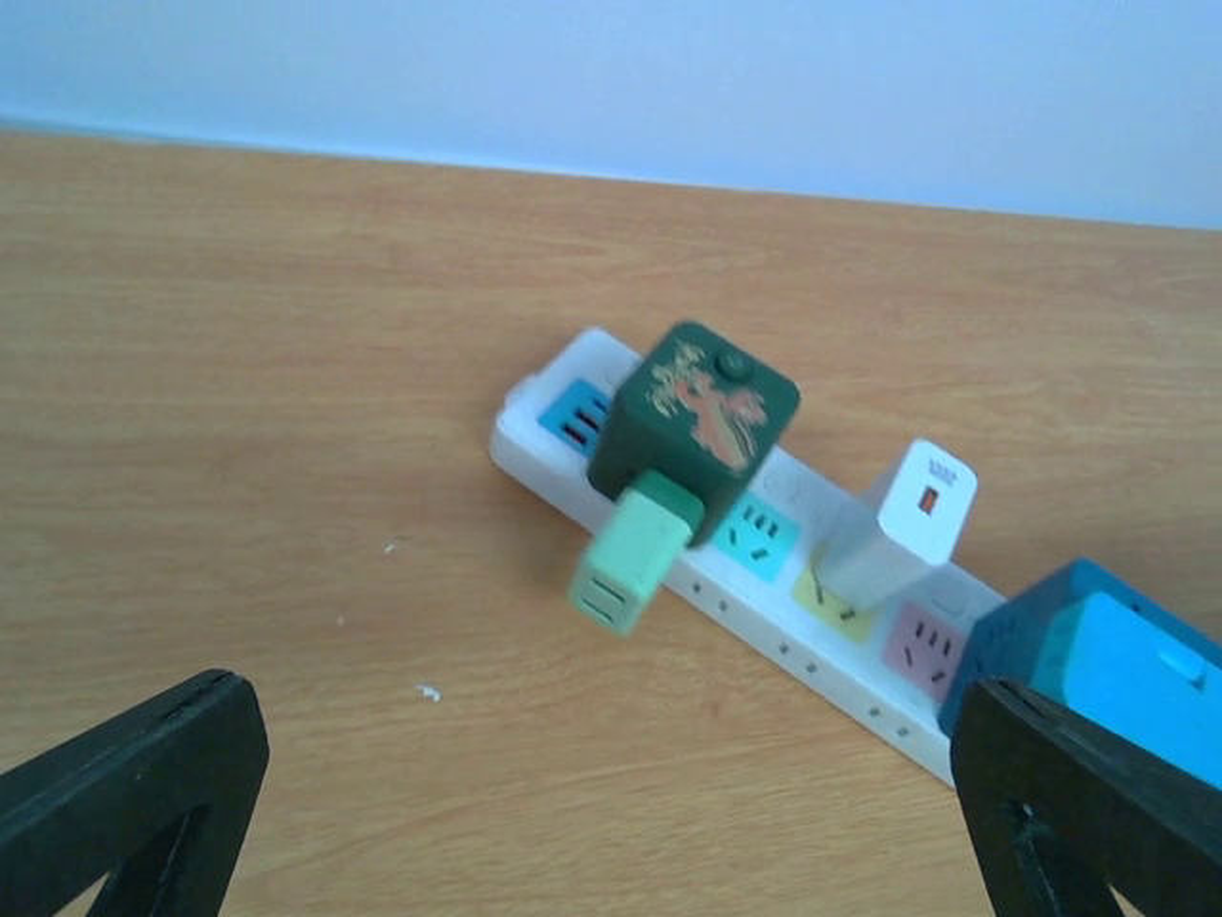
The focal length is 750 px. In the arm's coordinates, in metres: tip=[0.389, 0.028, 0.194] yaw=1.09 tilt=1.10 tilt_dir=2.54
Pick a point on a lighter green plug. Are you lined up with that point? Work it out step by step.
Lighter green plug: pixel (652, 526)
Where the gripper would land, going straight down: (475, 885)
Error right in the picture ≈ 0.040 m
Error up in the picture ≈ 0.100 m
Picture right, in the arm's axes = (cos(yaw), sin(yaw)) = (cos(1.09), sin(1.09)) = (0.462, 0.887)
Picture up, in the arm's axes = (-sin(yaw), cos(yaw)) = (-0.887, 0.462)
Move = error right * picture right + error up * picture up = 0.040 * (0.462, 0.887) + 0.100 * (-0.887, 0.462) = (-0.070, 0.082) m
Goal = tip + move = (0.389, 0.028) + (-0.070, 0.082) = (0.319, 0.110) m
Distance to move = sqrt((-0.070)^2 + 0.082^2) = 0.108 m
Lined up (within 0.02 m)? 0.108 >= 0.02, so no
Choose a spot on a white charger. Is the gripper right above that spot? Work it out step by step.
White charger: pixel (898, 533)
Where the gripper would land, going straight down: (475, 885)
Error right in the picture ≈ 0.126 m
Error up in the picture ≈ 0.103 m
Picture right, in the arm's axes = (cos(yaw), sin(yaw)) = (cos(1.09), sin(1.09)) = (0.462, 0.887)
Picture up, in the arm's axes = (-sin(yaw), cos(yaw)) = (-0.887, 0.462)
Move = error right * picture right + error up * picture up = 0.126 * (0.462, 0.887) + 0.103 * (-0.887, 0.462) = (-0.033, 0.159) m
Goal = tip + move = (0.389, 0.028) + (-0.033, 0.159) = (0.356, 0.187) m
Distance to move = sqrt((-0.033)^2 + 0.159^2) = 0.162 m
Lined up (within 0.02 m)? 0.162 >= 0.02, so no
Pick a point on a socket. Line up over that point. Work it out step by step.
Socket: pixel (757, 610)
Where the gripper would land, going straight down: (475, 885)
Error right in the picture ≈ 0.095 m
Error up in the picture ≈ 0.095 m
Picture right, in the arm's axes = (cos(yaw), sin(yaw)) = (cos(1.09), sin(1.09)) = (0.462, 0.887)
Picture up, in the arm's axes = (-sin(yaw), cos(yaw)) = (-0.887, 0.462)
Move = error right * picture right + error up * picture up = 0.095 * (0.462, 0.887) + 0.095 * (-0.887, 0.462) = (-0.040, 0.128) m
Goal = tip + move = (0.389, 0.028) + (-0.040, 0.128) = (0.349, 0.156) m
Distance to move = sqrt((-0.040)^2 + 0.128^2) = 0.134 m
Already lined up (within 0.02 m)? 0.134 >= 0.02, so no
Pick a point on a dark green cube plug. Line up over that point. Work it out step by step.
Dark green cube plug: pixel (701, 411)
Where the gripper would land, going straight down: (475, 885)
Error right in the picture ≈ 0.053 m
Error up in the picture ≈ 0.134 m
Picture right, in the arm's axes = (cos(yaw), sin(yaw)) = (cos(1.09), sin(1.09)) = (0.462, 0.887)
Picture up, in the arm's axes = (-sin(yaw), cos(yaw)) = (-0.887, 0.462)
Move = error right * picture right + error up * picture up = 0.053 * (0.462, 0.887) + 0.134 * (-0.887, 0.462) = (-0.094, 0.109) m
Goal = tip + move = (0.389, 0.028) + (-0.094, 0.109) = (0.295, 0.137) m
Distance to move = sqrt((-0.094)^2 + 0.109^2) = 0.144 m
Already lined up (within 0.02 m)? 0.144 >= 0.02, so no
